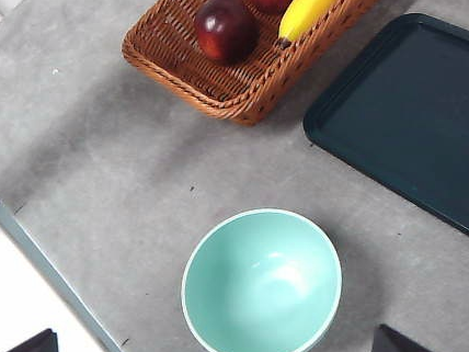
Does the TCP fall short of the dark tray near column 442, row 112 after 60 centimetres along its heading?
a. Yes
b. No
b. No
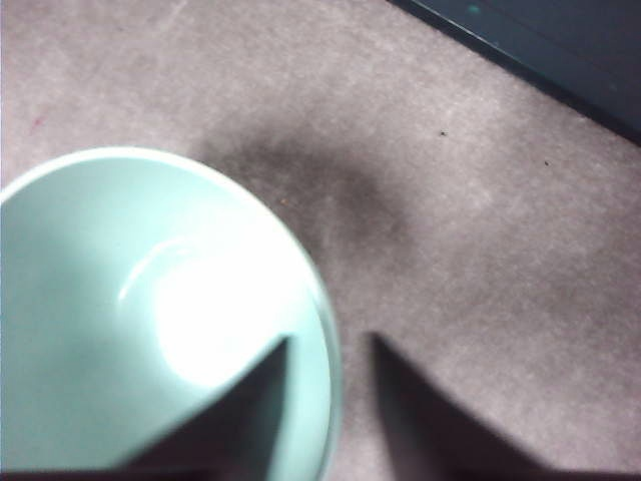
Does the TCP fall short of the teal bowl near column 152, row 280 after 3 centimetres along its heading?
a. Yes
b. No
a. Yes
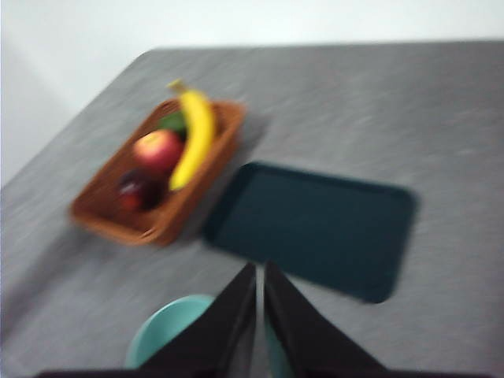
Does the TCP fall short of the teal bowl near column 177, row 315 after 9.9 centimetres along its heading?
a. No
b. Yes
b. Yes
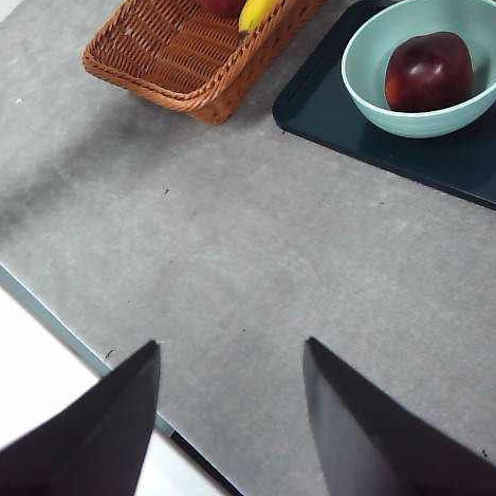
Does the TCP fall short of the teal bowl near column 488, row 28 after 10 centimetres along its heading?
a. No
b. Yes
b. Yes
